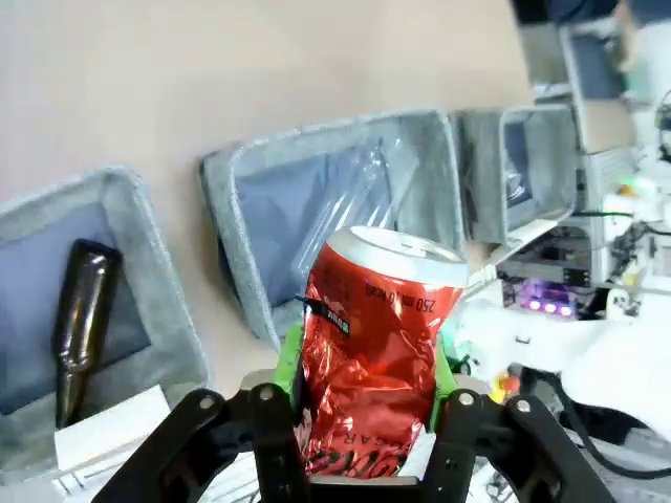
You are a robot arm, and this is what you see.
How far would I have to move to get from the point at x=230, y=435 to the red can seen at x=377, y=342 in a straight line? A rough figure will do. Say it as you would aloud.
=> Five centimetres.
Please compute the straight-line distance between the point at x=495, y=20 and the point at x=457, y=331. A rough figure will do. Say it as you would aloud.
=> Seventy centimetres.
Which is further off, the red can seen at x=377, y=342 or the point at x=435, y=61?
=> The point at x=435, y=61.
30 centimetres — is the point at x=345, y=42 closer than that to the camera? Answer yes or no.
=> No.
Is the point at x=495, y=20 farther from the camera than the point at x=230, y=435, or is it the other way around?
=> The point at x=495, y=20.
